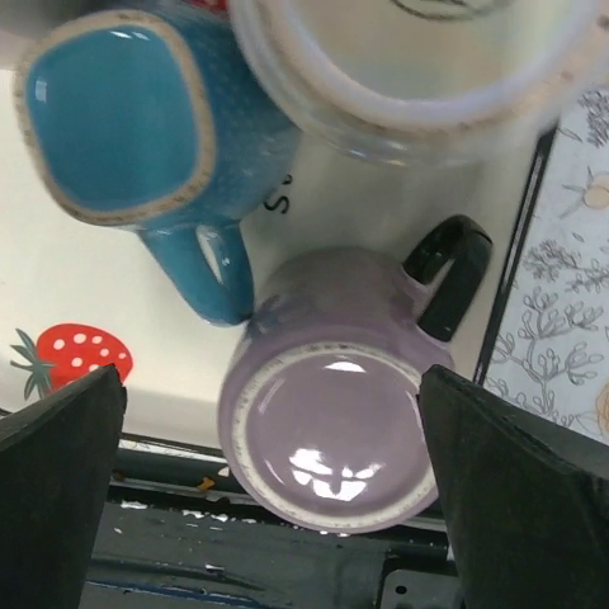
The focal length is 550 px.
(1) Seen through the back of a slide of this image, which side holds the blue mug at (x=161, y=138), right or left?
Solution: right
(2) Which half of a non-mirrored copy of this photo contains the part of the tray at (x=33, y=272), right or left?
Solution: left
(3) To focus on the purple mug at (x=355, y=320) instead of the flowery mug at (x=426, y=81), should a photographer set the lens nearer or farther?
Solution: farther
(4) If this shot were displayed unmirrored, unlike a selfie preview, is the purple mug at (x=355, y=320) on the left or right of the blue mug at (x=161, y=138)?
Solution: right
(5) With only the camera's flash lighting them and equally reflective surfaces, which should I tell someone will look brighter, the flowery mug at (x=426, y=81) or the purple mug at (x=355, y=320)?
Solution: the flowery mug
(6) After a quarter turn clockwise of the image, which of the blue mug at (x=161, y=138) or the purple mug at (x=355, y=320) lies closer to the left edge?
Solution: the purple mug
